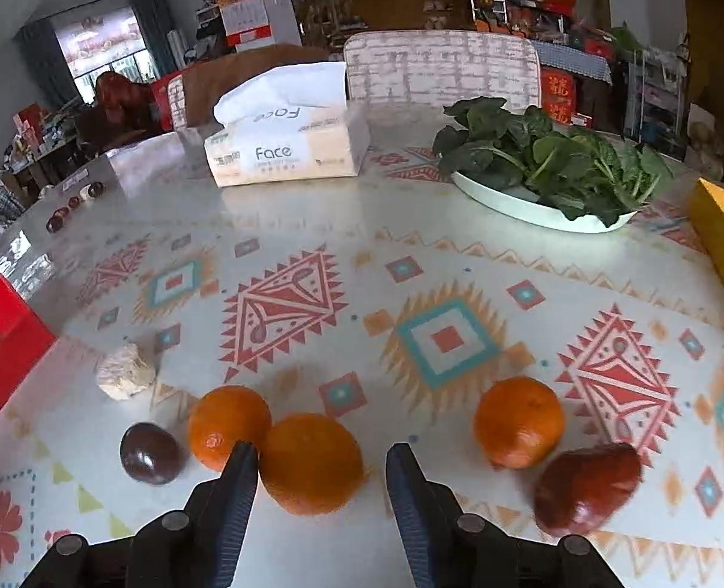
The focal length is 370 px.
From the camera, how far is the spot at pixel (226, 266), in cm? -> Around 24.2 cm.
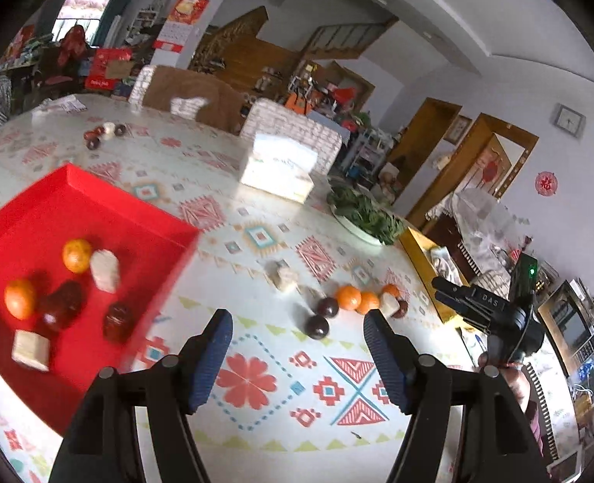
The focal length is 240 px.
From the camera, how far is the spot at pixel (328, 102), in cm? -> Around 283.2 cm.
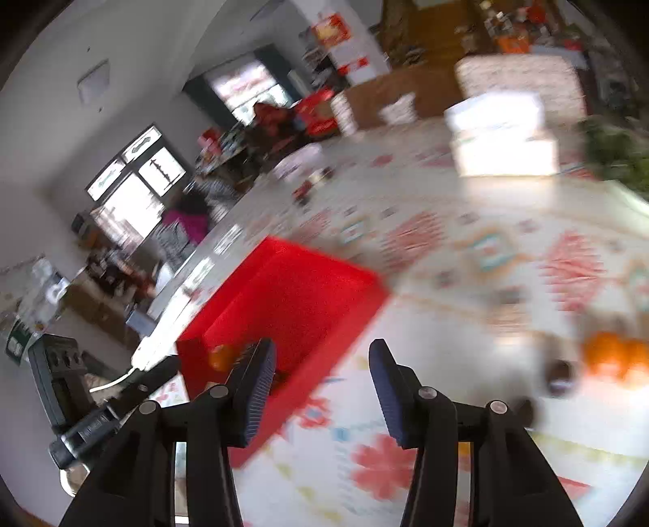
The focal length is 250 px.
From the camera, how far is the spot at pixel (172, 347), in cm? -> Around 41.3 cm.
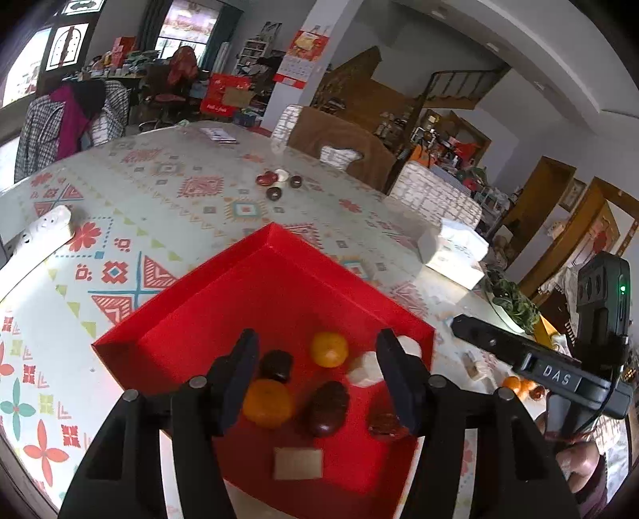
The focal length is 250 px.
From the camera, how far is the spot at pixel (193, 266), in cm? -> Around 23.8 cm.
